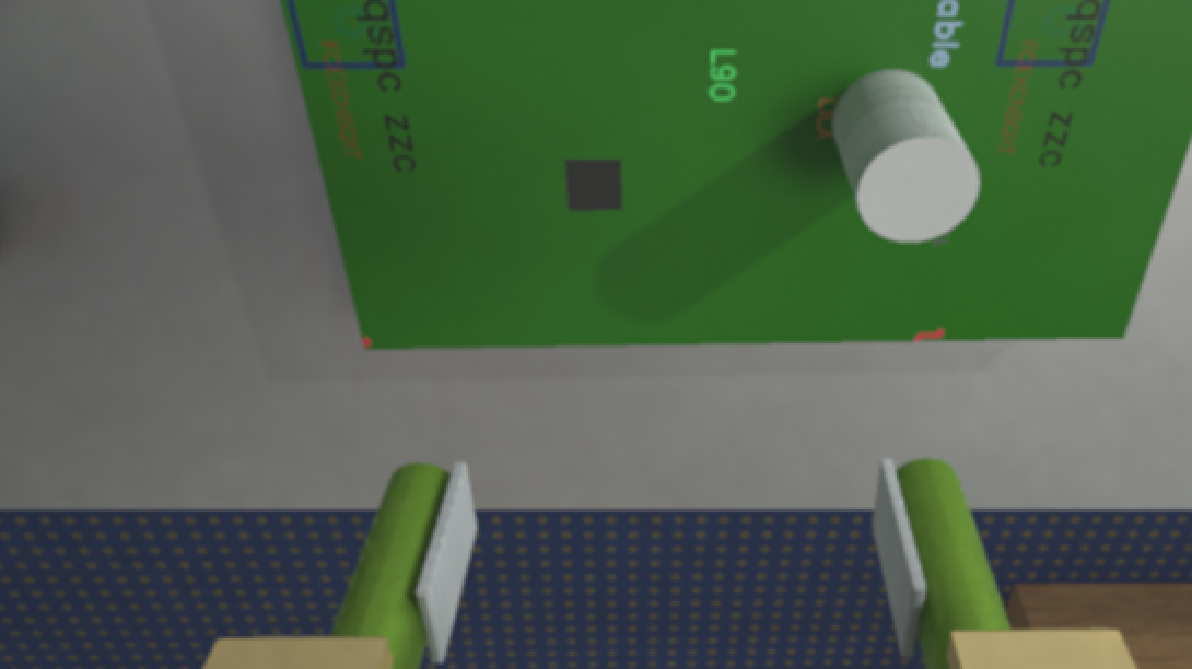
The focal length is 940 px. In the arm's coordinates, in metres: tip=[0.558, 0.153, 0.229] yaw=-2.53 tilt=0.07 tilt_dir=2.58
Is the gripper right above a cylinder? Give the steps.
Cylinder: pixel (904, 158)
Where the gripper would land: (666, 127)
Offset right in the image ≈ 0.058 m
Offset up in the image ≈ 0.011 m (as if seen from straight overhead; perspective puts the point's pixel below the landing spot)
Image right, in the arm's axes = (cos(yaw), sin(yaw)) = (cos(-2.53), sin(-2.53)) = (-0.819, -0.574)
Image up, in the arm's axes = (-sin(yaw), cos(yaw)) = (0.574, -0.819)
Move = offset right × image right + offset up × image up = 0.058 × (-0.819, -0.574) + 0.011 × (0.574, -0.819) = (-0.041, -0.042) m
Target = tip + move = (0.558, 0.153) + (-0.041, -0.042) = (0.517, 0.111) m
Distance to move = √((-0.041)² + (-0.042)²) = 0.059 m
Lined up (within 0.02 m)? 0.059 ≥ 0.02, so no
